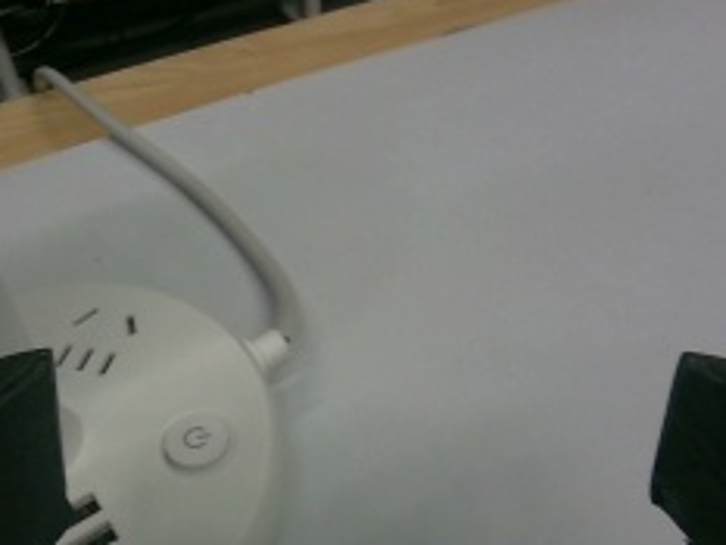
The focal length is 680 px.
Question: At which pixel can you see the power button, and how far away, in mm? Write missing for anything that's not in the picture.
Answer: <194, 440>, 160 millimeters

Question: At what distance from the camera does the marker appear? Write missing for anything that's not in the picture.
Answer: missing

